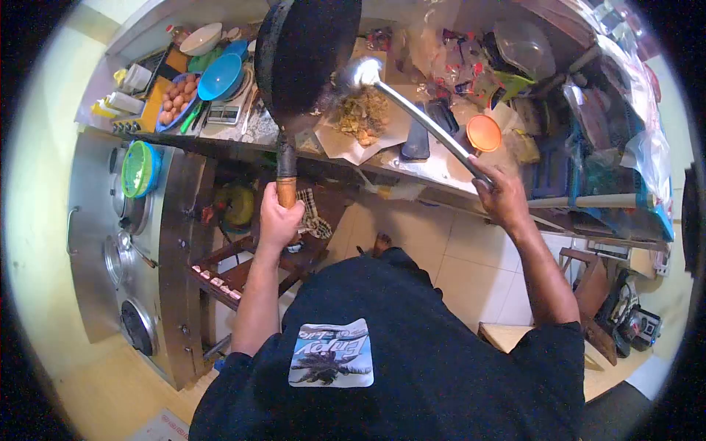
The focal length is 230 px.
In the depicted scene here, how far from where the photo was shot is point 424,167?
1.826 ft

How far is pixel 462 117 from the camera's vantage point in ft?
1.75

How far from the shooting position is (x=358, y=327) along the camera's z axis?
0.26m

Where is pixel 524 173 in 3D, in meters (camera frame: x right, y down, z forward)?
(0.484, -0.132, 0.504)

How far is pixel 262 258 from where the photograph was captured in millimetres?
370

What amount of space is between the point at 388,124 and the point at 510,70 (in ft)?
1.22

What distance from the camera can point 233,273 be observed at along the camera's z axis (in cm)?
69.8

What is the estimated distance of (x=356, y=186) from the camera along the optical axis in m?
1.37

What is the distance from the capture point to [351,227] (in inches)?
54.26

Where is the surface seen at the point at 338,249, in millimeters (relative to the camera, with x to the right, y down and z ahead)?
(-90, 179, 1360)

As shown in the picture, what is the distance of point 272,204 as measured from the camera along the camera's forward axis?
1.268ft

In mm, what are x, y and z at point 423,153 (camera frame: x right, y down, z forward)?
(176, -166, 542)

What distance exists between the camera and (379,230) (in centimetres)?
136.8
